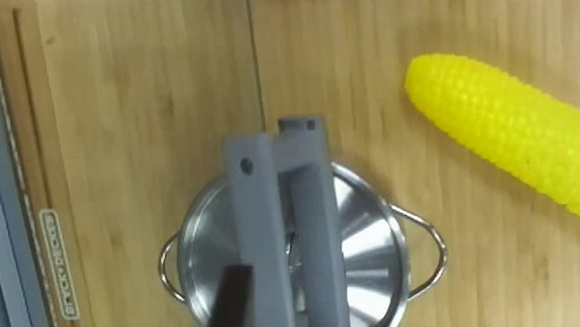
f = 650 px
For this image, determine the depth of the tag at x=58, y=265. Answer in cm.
Approximately 43.0 centimetres.
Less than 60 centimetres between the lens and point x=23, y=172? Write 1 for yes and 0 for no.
1
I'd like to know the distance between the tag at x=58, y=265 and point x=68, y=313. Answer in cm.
roughly 3.5 centimetres
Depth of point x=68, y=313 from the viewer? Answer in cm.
The camera is 43.7 centimetres from point x=68, y=313.
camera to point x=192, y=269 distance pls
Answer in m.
Estimated at 0.345 metres.
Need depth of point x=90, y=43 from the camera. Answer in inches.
About 15.8 inches from the camera.
